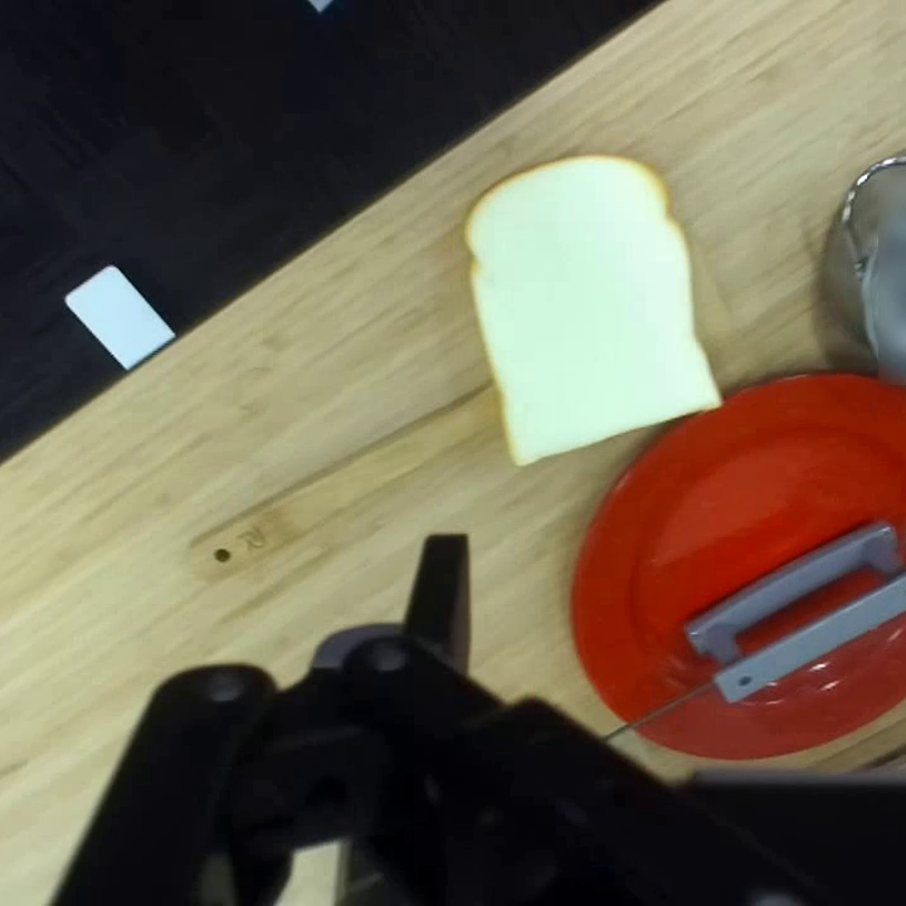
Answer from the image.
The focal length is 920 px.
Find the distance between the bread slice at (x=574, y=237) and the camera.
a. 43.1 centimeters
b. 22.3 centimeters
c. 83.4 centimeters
a.
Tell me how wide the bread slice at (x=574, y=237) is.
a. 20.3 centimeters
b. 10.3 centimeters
b.
